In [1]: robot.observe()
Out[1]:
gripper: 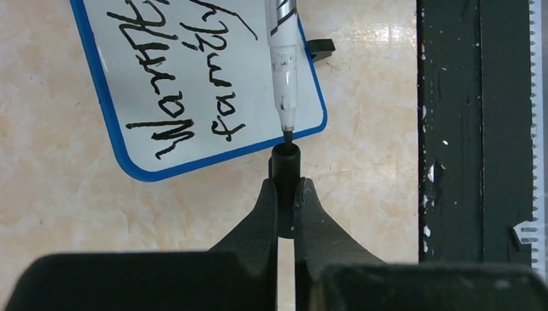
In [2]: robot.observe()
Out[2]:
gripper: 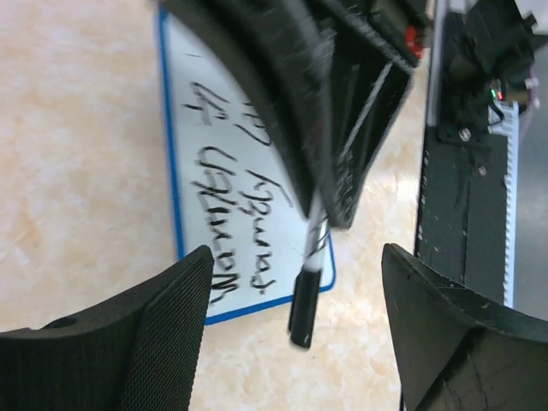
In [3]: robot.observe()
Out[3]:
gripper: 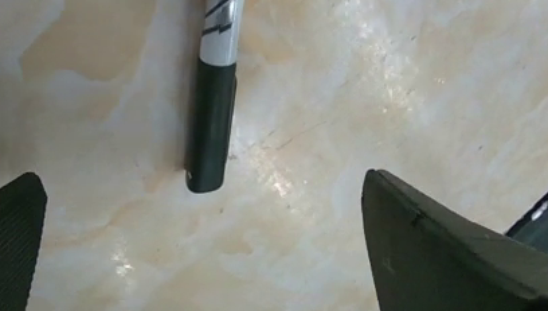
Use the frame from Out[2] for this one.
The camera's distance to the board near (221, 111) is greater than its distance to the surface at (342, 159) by 16cm.
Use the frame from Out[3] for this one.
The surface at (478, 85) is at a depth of 24cm.
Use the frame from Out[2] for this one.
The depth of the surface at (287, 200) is 37cm.
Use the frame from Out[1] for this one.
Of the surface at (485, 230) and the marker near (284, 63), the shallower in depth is the marker near (284, 63).
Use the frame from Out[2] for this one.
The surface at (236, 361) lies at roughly 42cm from the camera.
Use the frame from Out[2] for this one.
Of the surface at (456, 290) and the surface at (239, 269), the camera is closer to the surface at (456, 290).
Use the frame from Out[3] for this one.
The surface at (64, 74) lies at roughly 14cm from the camera.
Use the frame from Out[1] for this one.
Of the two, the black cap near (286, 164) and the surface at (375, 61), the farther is the surface at (375, 61).
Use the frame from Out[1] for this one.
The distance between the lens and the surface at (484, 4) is 37cm.
